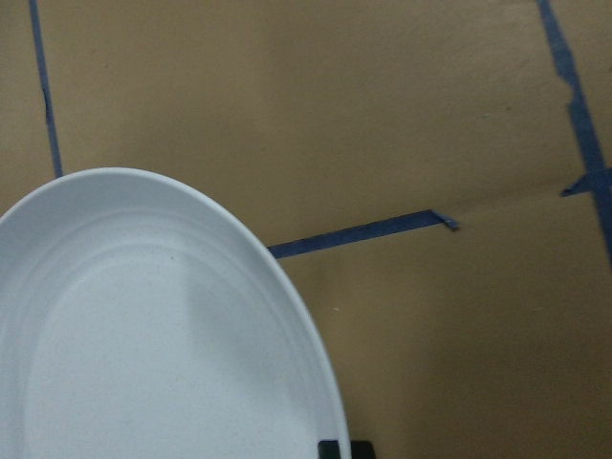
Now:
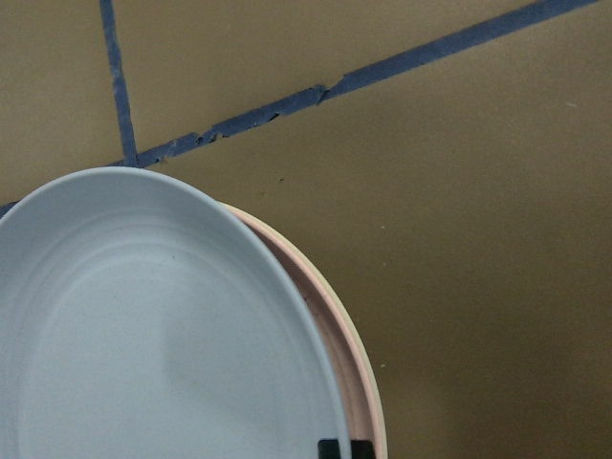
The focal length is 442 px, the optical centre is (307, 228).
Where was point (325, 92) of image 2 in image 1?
hidden
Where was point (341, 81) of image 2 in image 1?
hidden
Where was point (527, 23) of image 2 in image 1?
[311, 249]
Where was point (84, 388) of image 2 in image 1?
out of view
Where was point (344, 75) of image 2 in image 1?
hidden
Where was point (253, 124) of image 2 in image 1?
hidden
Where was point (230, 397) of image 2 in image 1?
out of view
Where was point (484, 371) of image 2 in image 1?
out of view
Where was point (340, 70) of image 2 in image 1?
hidden
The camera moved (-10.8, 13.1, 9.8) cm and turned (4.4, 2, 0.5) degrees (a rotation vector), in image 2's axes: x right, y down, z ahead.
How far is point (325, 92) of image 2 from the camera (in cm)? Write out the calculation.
In image 1: hidden, so can't triangulate
Depth ≈ 23.3 cm
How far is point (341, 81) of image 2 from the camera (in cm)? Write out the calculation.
In image 1: hidden, so can't triangulate
Depth ≈ 23.0 cm
